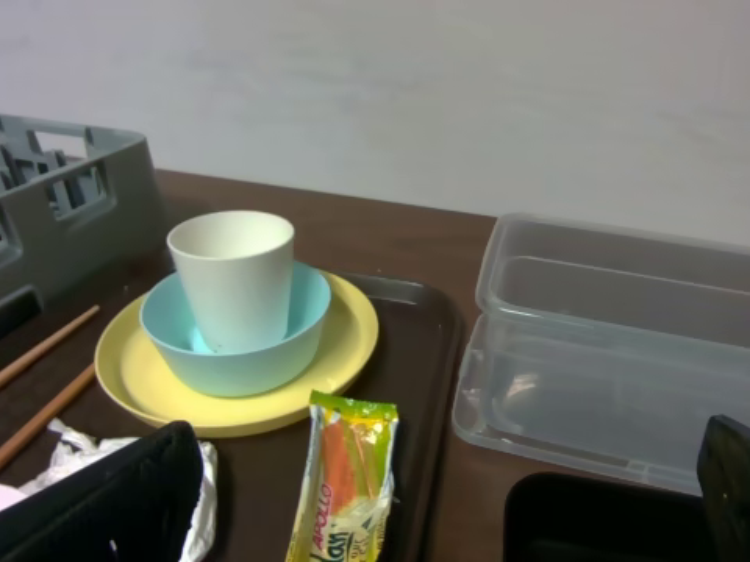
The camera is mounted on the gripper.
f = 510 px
**Question:** If the snack wrapper at (344,501) and the wooden chopstick at (74,325) were packed into a tray keeping their left-to-right order from the photo, which end would the snack wrapper at (344,501) go in, right or left?
(A) right
(B) left
**Answer:** A

**Question:** If the arm carries something sideways from the snack wrapper at (344,501) to the wooden chopstick at (74,325), which direction does it move across the picture, left or right?
(A) right
(B) left
**Answer:** B

